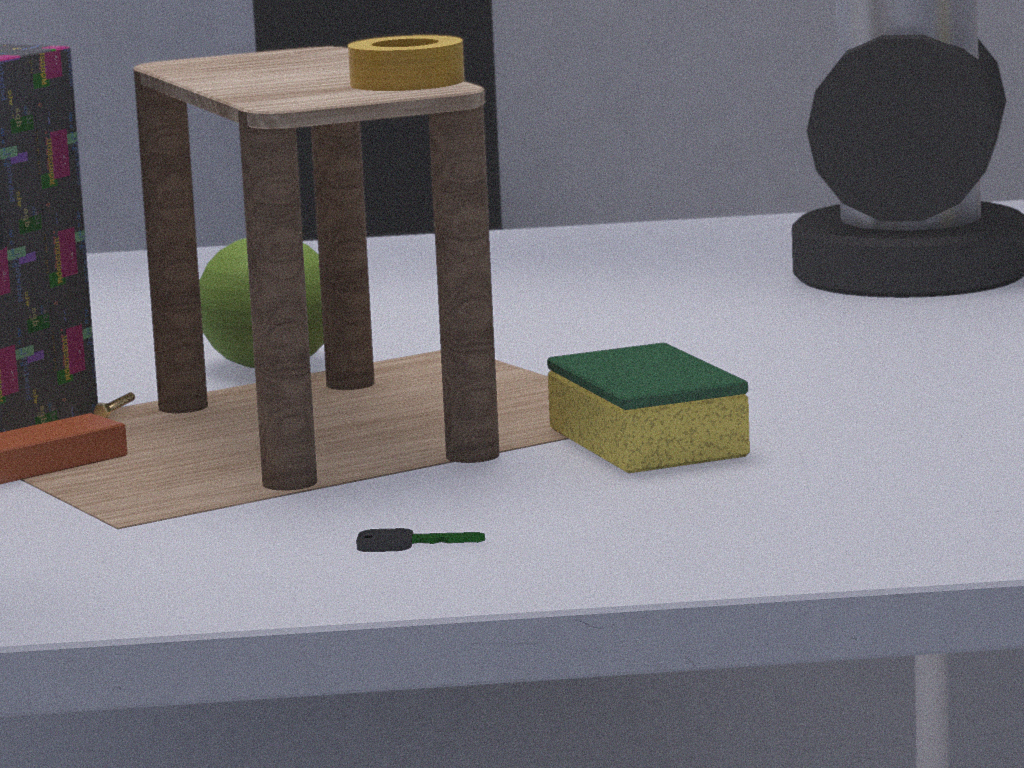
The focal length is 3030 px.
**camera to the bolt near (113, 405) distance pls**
Its depth is about 1.56 m.

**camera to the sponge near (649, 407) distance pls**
Its depth is about 1.40 m.

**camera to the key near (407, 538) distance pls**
Its depth is about 1.31 m.

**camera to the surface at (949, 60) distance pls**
Its depth is about 1.73 m.

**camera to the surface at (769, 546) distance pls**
Its depth is about 1.28 m.

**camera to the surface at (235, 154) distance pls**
Its depth is about 5.11 m.

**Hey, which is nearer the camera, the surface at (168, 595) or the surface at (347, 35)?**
The surface at (168, 595) is closest.

